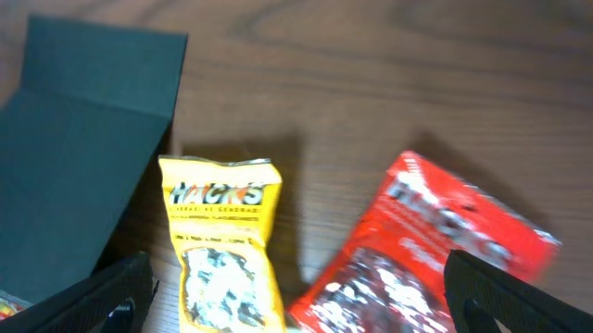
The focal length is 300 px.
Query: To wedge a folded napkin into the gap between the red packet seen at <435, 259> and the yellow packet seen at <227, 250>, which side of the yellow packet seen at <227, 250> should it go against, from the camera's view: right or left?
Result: right
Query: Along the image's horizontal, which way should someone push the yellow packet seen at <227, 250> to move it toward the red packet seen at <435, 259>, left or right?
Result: right
